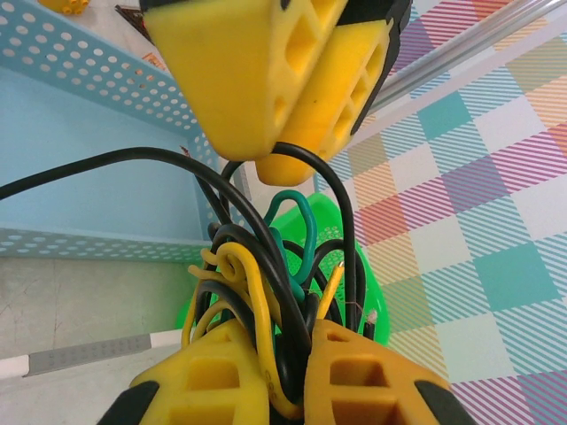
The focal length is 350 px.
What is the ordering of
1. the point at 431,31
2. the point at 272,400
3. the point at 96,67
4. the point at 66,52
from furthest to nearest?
the point at 431,31, the point at 96,67, the point at 66,52, the point at 272,400

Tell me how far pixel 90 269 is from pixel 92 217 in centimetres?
5.4

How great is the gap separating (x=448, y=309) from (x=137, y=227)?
1.590 ft

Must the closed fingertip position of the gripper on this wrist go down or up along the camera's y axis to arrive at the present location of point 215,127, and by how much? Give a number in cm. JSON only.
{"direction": "up", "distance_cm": 5.6}

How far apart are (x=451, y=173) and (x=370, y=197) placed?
163 millimetres

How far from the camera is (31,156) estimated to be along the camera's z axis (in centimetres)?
32.4

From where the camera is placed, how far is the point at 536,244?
516mm

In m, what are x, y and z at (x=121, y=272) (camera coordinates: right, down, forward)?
(-0.160, 0.060, 0.353)

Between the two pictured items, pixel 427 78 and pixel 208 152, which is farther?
pixel 427 78

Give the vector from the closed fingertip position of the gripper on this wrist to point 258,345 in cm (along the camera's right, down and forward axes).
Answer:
(-0.6, -0.9, -2.4)

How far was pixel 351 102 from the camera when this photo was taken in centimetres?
12.2

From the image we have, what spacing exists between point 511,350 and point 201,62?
58.0 cm

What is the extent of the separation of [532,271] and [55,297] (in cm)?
60.2

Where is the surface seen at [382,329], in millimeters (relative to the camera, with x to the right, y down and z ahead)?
(169, 191, 569)

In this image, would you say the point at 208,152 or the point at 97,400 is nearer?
the point at 97,400

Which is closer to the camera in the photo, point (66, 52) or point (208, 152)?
point (66, 52)

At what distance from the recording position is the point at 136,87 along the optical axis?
1.317ft

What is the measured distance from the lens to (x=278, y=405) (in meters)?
0.064

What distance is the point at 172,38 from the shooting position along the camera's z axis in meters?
0.075

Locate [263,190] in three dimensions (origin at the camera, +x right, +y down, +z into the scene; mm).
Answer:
(-28, -41, 622)

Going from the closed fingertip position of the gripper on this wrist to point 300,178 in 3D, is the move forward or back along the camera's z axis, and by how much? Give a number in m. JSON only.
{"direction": "forward", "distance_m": 0.020}

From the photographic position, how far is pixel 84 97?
394 millimetres

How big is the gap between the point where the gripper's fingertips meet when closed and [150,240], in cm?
23.7

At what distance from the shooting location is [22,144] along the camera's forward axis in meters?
0.322

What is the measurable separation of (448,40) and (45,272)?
2.647 feet

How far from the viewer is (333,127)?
0.125 meters

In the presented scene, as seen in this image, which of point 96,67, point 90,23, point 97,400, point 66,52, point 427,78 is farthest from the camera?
point 427,78
